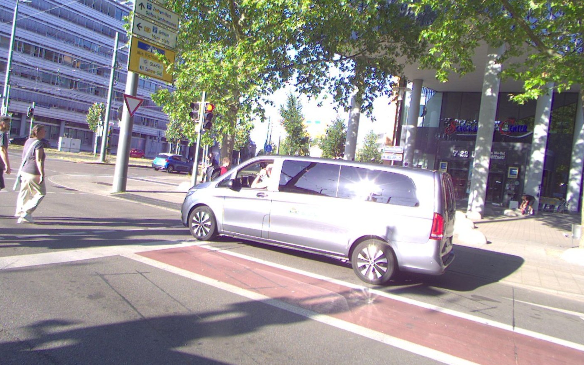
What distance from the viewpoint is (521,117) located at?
1791 inches

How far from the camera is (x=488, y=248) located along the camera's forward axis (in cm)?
1193

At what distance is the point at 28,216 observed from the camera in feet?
24.0

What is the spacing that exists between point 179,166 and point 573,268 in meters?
26.8

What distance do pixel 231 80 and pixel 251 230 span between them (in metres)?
9.51

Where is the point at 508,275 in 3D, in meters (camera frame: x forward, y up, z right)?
(8.80, -1.79, 4.33)

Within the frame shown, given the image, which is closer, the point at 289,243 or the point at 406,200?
the point at 406,200

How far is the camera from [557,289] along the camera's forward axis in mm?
8054

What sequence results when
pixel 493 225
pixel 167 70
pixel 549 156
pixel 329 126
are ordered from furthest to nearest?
pixel 329 126 → pixel 549 156 → pixel 493 225 → pixel 167 70

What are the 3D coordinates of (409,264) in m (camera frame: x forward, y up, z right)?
(6.40, -1.17, 1.74)

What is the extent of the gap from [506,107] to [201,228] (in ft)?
146

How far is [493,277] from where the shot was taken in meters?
8.53

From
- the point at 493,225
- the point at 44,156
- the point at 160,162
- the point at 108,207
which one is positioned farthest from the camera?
the point at 160,162

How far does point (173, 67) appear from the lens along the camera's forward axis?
50.2 ft

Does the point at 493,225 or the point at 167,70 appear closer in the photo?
the point at 167,70

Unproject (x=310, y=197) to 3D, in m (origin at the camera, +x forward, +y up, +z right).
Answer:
(7.03, -0.24, 0.30)

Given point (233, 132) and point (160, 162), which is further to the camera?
point (160, 162)

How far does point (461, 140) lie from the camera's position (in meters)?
38.6

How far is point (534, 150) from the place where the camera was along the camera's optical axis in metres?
29.0

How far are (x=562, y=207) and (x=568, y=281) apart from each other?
2720cm

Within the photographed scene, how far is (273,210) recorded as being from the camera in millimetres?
7354

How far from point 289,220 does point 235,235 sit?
1.24m

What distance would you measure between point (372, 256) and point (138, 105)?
36.0ft
